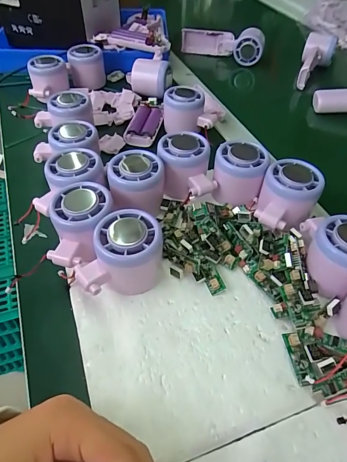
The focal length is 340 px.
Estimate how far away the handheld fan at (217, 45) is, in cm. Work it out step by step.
Opposite edges: (181, 47), (264, 47)
True size: about 16.8 cm
Apparent size = 264 - 181 = 83 px
Depth = focal length * true size / apparent size = 340 * 16.8 / 83 = 68.8 cm
